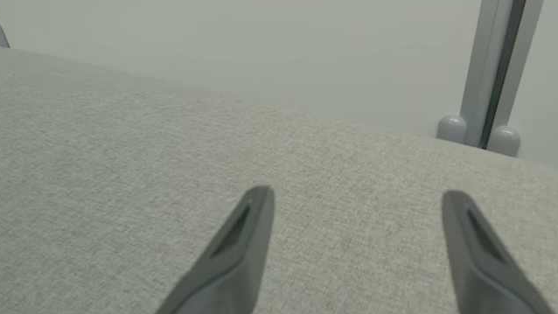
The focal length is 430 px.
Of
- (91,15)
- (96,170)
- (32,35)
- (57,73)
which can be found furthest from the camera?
(32,35)

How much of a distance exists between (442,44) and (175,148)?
373 millimetres

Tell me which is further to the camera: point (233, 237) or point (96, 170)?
point (96, 170)

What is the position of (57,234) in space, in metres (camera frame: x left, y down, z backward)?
(0.101, 0.036, -0.217)

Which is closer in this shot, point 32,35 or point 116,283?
point 116,283

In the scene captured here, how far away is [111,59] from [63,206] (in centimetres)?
68.0

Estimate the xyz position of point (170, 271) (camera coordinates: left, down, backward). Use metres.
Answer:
(0.045, 0.049, -0.190)

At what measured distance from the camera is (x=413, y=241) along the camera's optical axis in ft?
0.64

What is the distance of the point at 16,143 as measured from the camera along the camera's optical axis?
0.30 m

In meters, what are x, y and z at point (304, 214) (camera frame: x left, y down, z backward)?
(-0.013, 0.029, -0.216)

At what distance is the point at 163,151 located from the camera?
277 millimetres

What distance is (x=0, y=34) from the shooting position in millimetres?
1007

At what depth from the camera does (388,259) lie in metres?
0.18

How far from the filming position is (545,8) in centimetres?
42.8

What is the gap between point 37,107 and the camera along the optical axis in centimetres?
34.8

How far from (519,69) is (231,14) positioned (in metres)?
0.41

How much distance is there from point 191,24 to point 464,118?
0.44 metres

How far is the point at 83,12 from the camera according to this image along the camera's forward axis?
836 millimetres

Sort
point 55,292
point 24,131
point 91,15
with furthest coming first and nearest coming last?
point 91,15 → point 24,131 → point 55,292

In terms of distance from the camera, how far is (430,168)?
0.25 m

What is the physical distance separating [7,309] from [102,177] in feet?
0.29

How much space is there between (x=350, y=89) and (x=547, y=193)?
15.92 inches

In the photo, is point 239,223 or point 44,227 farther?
point 44,227
